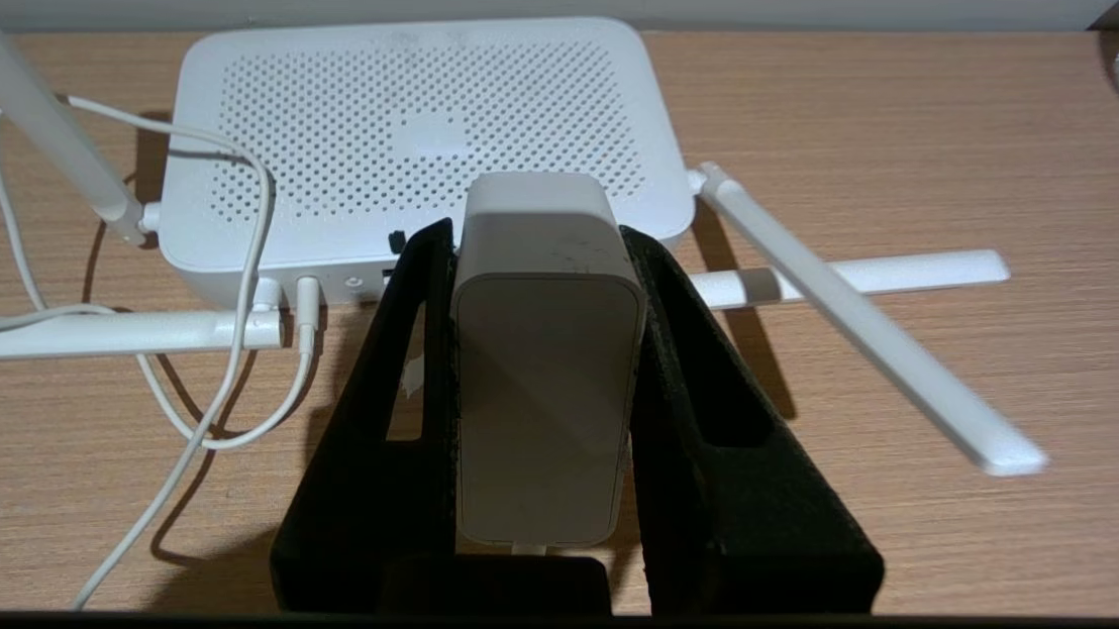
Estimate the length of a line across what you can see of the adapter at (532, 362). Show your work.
Real size ≈ 2.6 cm
Endpoints: (455, 362), (638, 362)
Size in pixels = 638 − 455 = 183 px
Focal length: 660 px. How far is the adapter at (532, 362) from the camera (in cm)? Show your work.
Depth = focal length × real size ÷ size in pixels = 660 × 2.6 ÷ 183 = 9.4 cm
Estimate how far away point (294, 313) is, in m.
0.246
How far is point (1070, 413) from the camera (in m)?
0.236
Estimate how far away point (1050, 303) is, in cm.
26.0
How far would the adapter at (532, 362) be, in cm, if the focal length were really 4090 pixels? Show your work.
Depth = focal length × real size ÷ size in pixels = 4090 × 2.6 ÷ 183 = 58.1 cm
